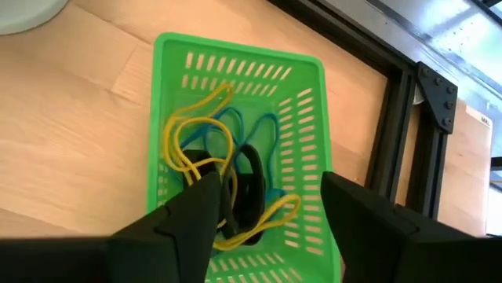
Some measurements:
Along the camera's viewing axis, the green basket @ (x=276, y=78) is 8 inches out.
In the wrist camera image, pointing straight at the green basket requires the gripper to move up.
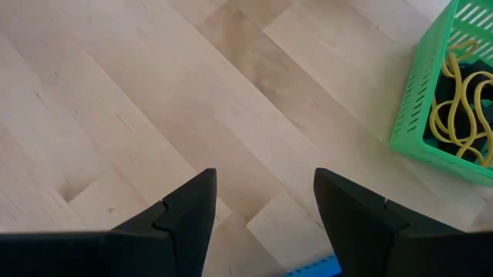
Along the camera's viewing axis, the green basket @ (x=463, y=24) is 9 inches out.
In the wrist camera image, pointing straight at the green basket requires the gripper to move up.
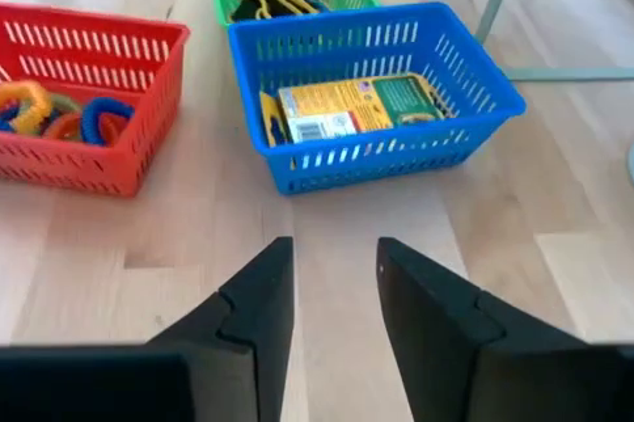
Along the camera's viewing axis, the red basket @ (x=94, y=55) is 11 inches out.
In the wrist camera image, pointing straight at the red basket requires the gripper to move up.
